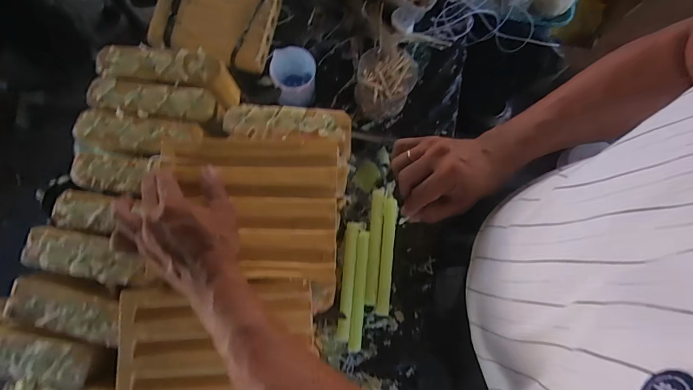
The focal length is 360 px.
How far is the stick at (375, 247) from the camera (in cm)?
63.6
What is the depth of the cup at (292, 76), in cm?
65.2
